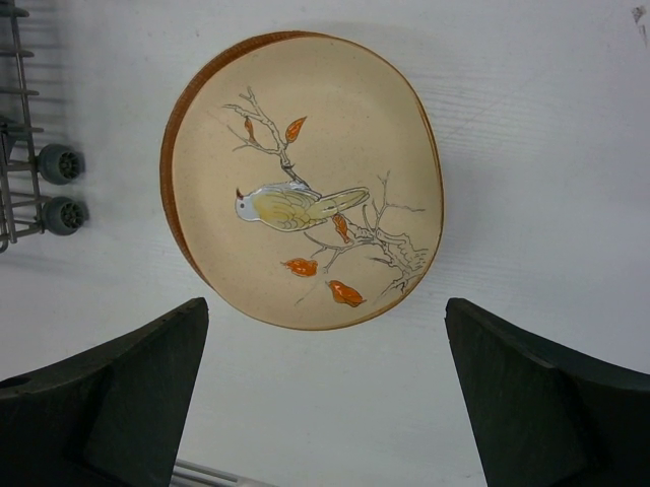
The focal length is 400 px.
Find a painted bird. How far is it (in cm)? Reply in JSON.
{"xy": [287, 207], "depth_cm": 29.3}
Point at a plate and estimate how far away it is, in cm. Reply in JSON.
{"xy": [301, 177], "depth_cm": 28.6}
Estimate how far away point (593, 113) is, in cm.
27.1
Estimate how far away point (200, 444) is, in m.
0.410
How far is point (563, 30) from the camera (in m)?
0.265
